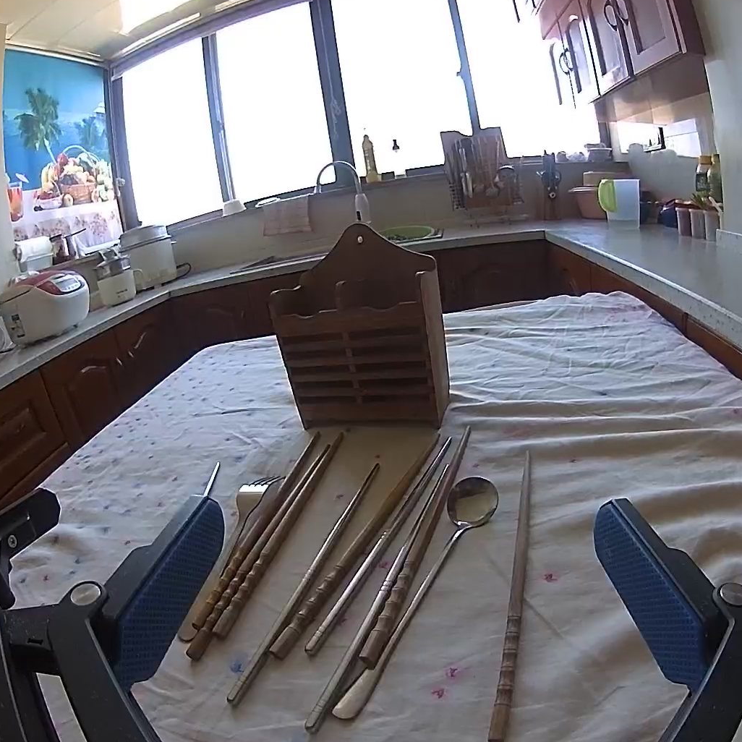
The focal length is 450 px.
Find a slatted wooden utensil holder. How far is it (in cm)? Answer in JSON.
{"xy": [359, 329], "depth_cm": 38.2}
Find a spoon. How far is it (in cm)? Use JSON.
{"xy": [471, 505], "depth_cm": 27.4}
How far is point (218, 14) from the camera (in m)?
1.68
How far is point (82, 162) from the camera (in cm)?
170.5
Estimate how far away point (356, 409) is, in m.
0.42
